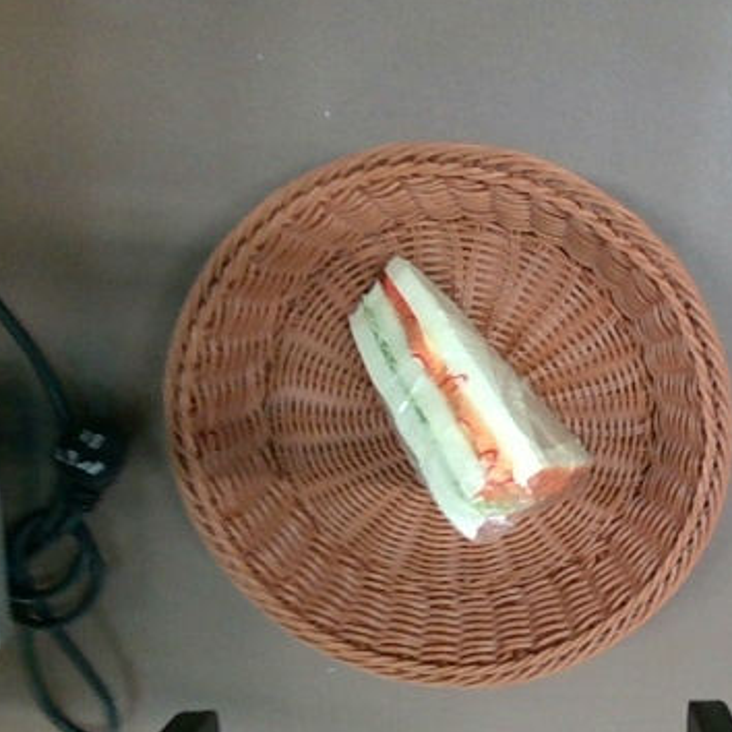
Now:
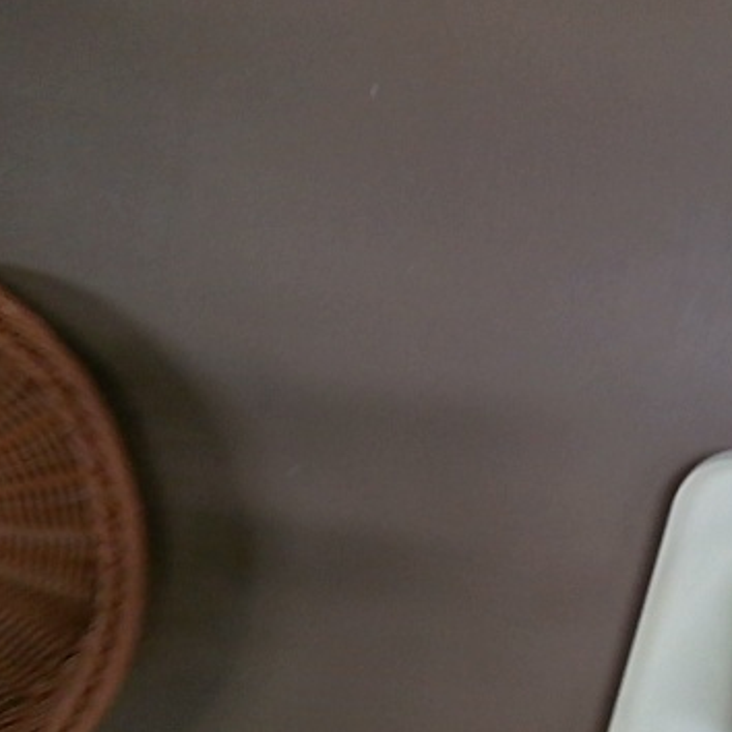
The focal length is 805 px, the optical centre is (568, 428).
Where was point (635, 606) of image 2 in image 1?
out of view
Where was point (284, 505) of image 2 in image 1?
out of view
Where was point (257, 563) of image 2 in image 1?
out of view
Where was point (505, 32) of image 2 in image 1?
out of view
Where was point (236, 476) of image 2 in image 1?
out of view
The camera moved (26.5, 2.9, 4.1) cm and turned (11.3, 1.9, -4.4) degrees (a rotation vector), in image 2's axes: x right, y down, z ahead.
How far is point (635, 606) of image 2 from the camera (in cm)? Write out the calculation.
Same point in image 1: out of view, so can't triangulate
Estimated depth ≈ 43.0 cm
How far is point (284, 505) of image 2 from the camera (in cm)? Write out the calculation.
Same point in image 1: out of view, so can't triangulate
Estimated depth ≈ 42.0 cm
